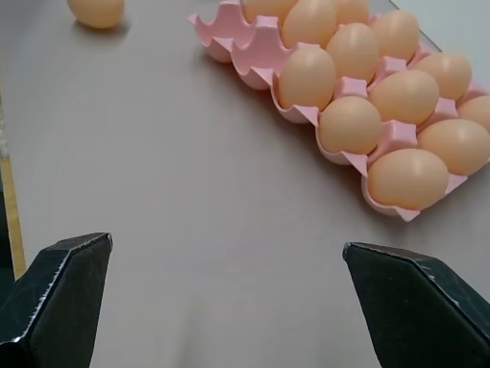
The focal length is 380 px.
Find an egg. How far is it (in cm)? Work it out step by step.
Position in the image: (410, 178)
Endpoints: (403, 208), (413, 149)
Size in pixels = sqrt((413 - 403)^2 + (208 - 149)^2) = 60 px
Real size: about 3.7 cm
Distance from the camera = focal length * real size / size in pixels = 380 * 3.7 / 60 = 23.4 cm
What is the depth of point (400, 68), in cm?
27.6
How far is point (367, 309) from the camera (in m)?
0.092
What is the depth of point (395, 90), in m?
0.252
